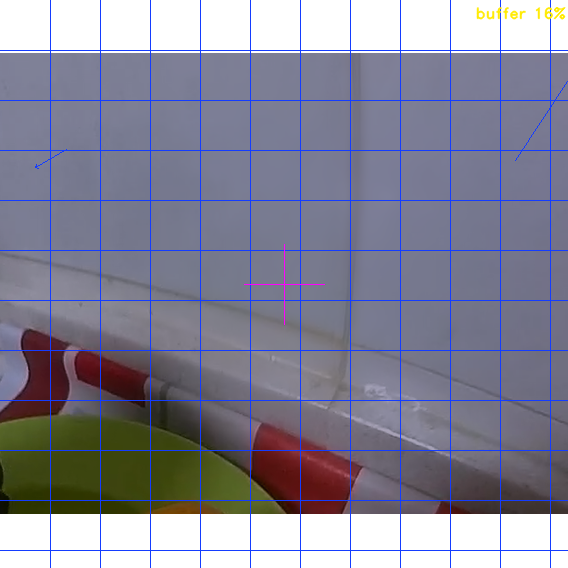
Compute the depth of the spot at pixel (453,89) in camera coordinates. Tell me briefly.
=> Somewhere near 12.5 centimetres.
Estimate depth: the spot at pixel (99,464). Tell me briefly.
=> Maybe 18.7 centimetres.
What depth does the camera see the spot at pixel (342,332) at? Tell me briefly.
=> It's 18.1 centimetres away.
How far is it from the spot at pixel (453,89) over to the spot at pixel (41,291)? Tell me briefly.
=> Around 21.2 centimetres.
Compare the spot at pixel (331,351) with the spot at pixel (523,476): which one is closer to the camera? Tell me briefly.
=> It's the spot at pixel (523,476).
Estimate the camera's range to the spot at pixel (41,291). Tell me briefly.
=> 24.8 centimetres or so.
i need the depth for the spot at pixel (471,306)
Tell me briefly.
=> Looks like 15.3 centimetres.
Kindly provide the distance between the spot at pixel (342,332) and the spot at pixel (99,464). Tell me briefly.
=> I'd say 10.6 centimetres.
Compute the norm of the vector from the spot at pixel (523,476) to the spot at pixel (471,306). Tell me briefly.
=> Roughly 5.9 centimetres.
